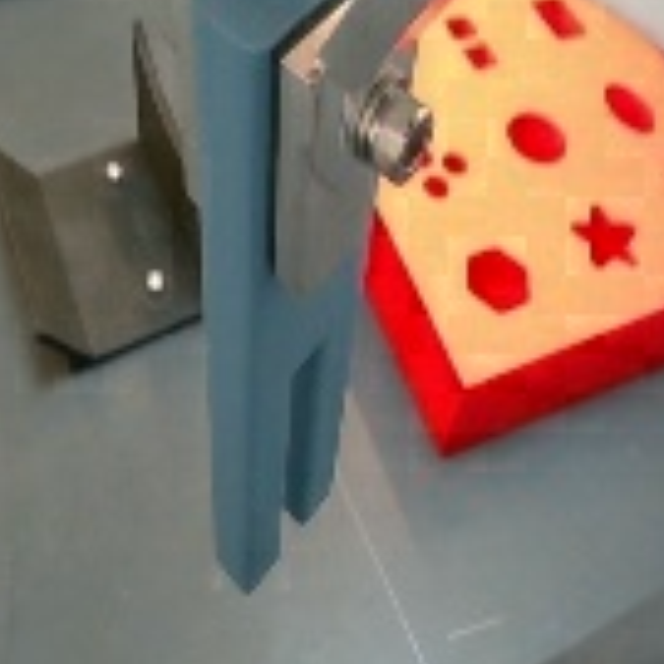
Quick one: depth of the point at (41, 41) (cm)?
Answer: I'd say 54.6 cm.
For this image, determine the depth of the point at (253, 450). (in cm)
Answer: Roughly 19.1 cm from the viewpoint.
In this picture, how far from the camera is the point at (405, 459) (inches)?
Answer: Roughly 16.4 in from the viewpoint.
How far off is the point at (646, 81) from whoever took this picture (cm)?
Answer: 51.8 cm, roughly.
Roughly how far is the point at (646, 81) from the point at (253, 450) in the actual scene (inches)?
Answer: That's roughly 16.5 in.
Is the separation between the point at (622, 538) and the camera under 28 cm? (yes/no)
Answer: No.
